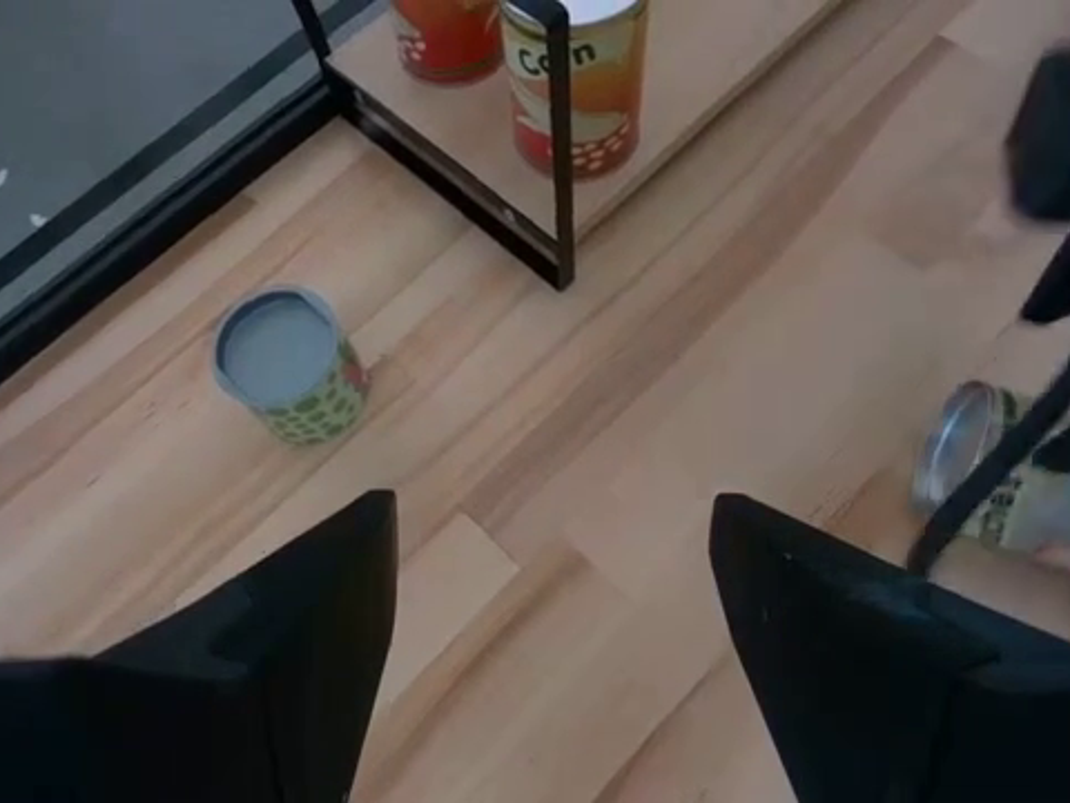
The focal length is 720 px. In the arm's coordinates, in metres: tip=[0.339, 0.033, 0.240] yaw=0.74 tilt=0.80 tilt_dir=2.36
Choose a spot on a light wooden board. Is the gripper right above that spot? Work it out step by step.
Light wooden board: pixel (723, 41)
Going straight down, the gripper lands at: (553, 681)
Gap right in the image ≈ 0.106 m
Gap up in the image ≈ 0.339 m
Image right, in the arm's axes = (cos(yaw), sin(yaw)) = (cos(0.74), sin(0.74)) = (0.738, 0.674)
Image up, in the arm's axes = (-sin(yaw), cos(yaw)) = (-0.674, 0.738)
Move = gap right · image right + gap up · image up = 0.106 · (0.738, 0.674) + 0.339 · (-0.674, 0.738) = (-0.150, 0.322) m
New position = tip + move = (0.339, 0.033) + (-0.150, 0.322) = (0.189, 0.355) m
Length of the move = √((-0.150)² + 0.322²) = 0.355 m
Lined up (within 0.02 m)? 0.355 ≥ 0.02, so no
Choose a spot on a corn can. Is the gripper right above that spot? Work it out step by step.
Corn can: pixel (455, 54)
Going straight down, the gripper lands at: (553, 681)
Gap right in the image ≈ -0.046 m
Gap up in the image ≈ 0.319 m
Image right, in the arm's axes = (cos(yaw), sin(yaw)) = (cos(0.74), sin(0.74)) = (0.738, 0.674)
Image up, in the arm's axes = (-sin(yaw), cos(yaw)) = (-0.674, 0.738)
Move = gap right · image right + gap up · image up = -0.046 · (0.738, 0.674) + 0.319 · (-0.674, 0.738) = (-0.249, 0.204) m
New position = tip + move = (0.339, 0.033) + (-0.249, 0.204) = (0.090, 0.237) m
Length of the move = √((-0.249)² + 0.204²) = 0.322 m
Lined up (within 0.02 m)? 0.322 ≥ 0.02, so no
